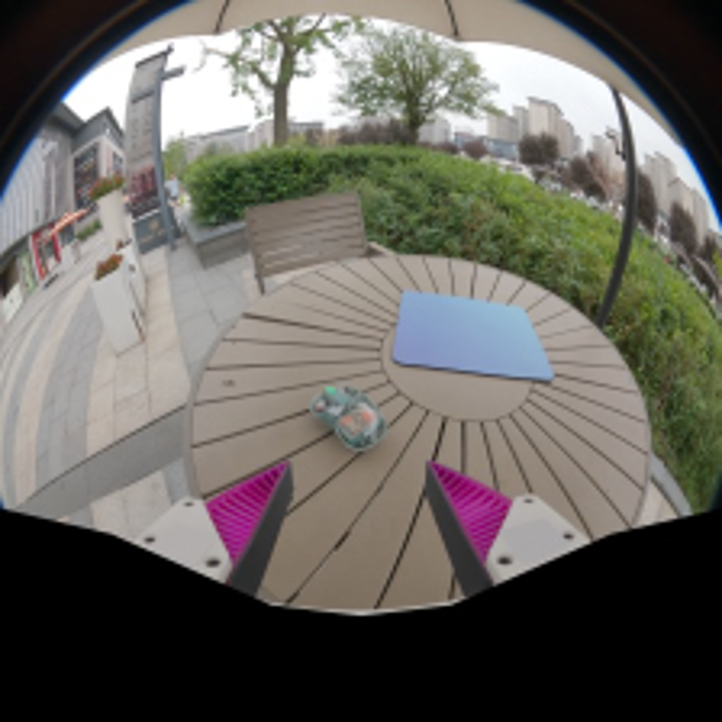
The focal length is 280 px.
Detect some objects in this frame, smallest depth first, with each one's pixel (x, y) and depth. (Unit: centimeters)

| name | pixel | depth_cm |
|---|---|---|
| blue laptop | [433, 330] | 45.5 |
| wooden bench | [323, 227] | 103.2 |
| white planter | [136, 275] | 204.7 |

